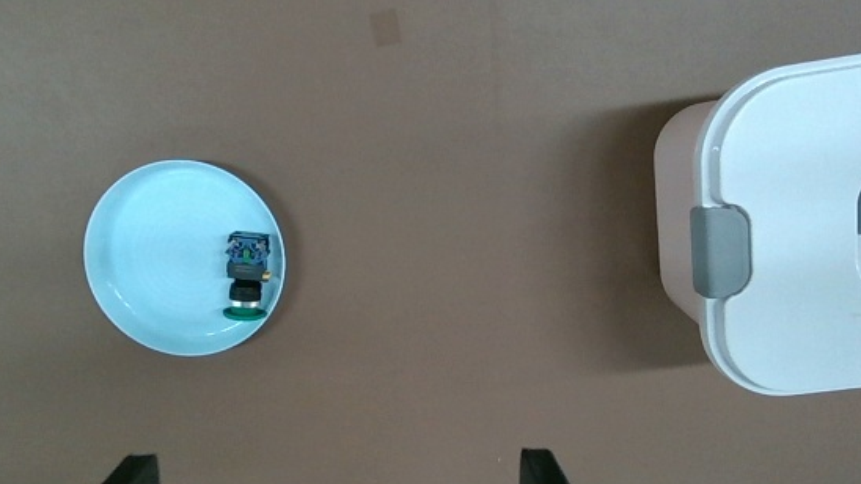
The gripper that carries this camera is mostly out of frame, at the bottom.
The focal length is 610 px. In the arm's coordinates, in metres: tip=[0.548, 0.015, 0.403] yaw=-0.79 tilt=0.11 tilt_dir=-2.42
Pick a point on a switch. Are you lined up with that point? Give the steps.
Switch: pixel (250, 274)
Going straight down, the gripper lands at: (374, 212)
Offset right in the picture ≈ -0.110 m
Offset up in the picture ≈ -0.049 m
Picture right, in the arm's axes = (cos(yaw), sin(yaw)) = (cos(-0.79), sin(-0.79)) = (0.704, -0.710)
Picture up, in the arm's axes = (-sin(yaw), cos(yaw)) = (0.710, 0.704)
Move = offset right * picture right + offset up * picture up = -0.110 * (0.704, -0.710) + (-0.049) * (0.710, 0.704) = (-0.112, 0.044) m
Target = tip + move = (0.548, 0.015) + (-0.112, 0.044) = (0.436, 0.059) m
Distance to move = sqrt((-0.112)^2 + 0.044^2) = 0.120 m
Lined up (within 0.02 m)? 0.120 >= 0.02, so no
